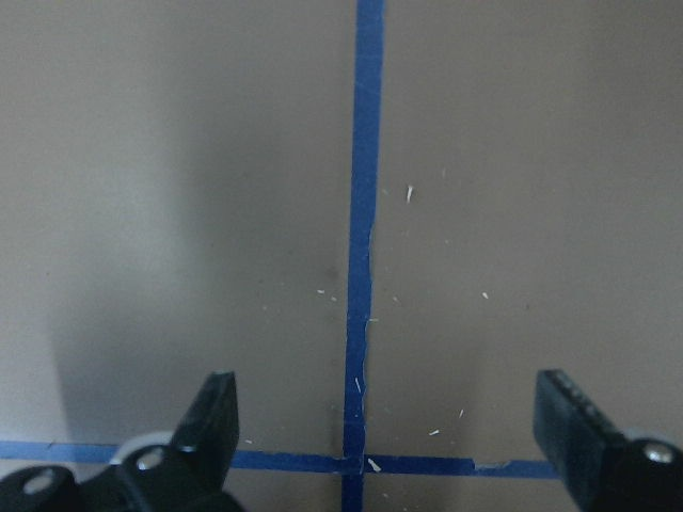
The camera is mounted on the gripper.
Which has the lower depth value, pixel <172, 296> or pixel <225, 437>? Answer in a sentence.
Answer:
Out of pixel <172, 296> and pixel <225, 437>, closest to the camera is pixel <225, 437>.
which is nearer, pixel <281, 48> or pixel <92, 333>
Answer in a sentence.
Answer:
Comparing pixel <281, 48> and pixel <92, 333>, the smaller distance from the camera belongs to pixel <281, 48>.
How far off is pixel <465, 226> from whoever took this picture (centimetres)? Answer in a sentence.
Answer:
Along the camera's viewing axis, pixel <465, 226> is 19.6 cm out.
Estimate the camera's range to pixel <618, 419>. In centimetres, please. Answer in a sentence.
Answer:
The camera sees pixel <618, 419> at a depth of 21.7 cm.
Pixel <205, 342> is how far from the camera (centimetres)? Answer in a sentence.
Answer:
In this image, the depth of pixel <205, 342> is roughly 21.4 cm.
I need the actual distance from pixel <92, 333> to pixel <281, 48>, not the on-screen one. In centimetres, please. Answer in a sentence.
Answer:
The 3D distance between pixel <92, 333> and pixel <281, 48> comes to 14.3 cm.
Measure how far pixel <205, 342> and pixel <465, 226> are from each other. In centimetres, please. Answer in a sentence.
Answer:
The distance separating pixel <205, 342> and pixel <465, 226> is roughly 12.0 cm.
